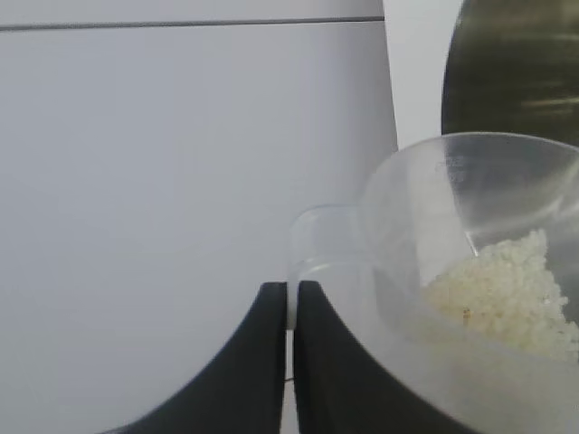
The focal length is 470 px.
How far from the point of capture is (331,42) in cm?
52.6

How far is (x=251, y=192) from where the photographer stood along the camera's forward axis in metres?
0.50

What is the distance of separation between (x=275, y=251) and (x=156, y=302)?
0.430 feet

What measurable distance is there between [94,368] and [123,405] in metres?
0.05

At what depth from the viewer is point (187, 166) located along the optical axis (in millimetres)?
477

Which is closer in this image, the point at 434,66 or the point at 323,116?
the point at 434,66

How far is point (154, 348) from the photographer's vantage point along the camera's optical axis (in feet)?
1.52

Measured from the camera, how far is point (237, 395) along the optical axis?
71 mm

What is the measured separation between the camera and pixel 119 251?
456 millimetres

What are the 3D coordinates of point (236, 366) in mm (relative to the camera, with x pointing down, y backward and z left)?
(27, -81, 10)

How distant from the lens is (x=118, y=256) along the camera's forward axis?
455 millimetres

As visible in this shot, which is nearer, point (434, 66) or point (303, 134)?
point (434, 66)

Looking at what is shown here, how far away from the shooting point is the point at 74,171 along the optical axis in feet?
1.47

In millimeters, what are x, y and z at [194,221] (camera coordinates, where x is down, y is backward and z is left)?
(16, -477, 104)

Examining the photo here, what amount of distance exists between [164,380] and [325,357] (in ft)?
1.41

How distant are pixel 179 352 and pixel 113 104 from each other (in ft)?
0.83

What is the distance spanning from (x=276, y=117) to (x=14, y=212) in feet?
0.88

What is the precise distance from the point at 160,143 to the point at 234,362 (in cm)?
41.8

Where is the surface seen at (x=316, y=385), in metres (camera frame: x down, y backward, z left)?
(0.029, -0.076, -0.003)

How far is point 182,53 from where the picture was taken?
478 millimetres
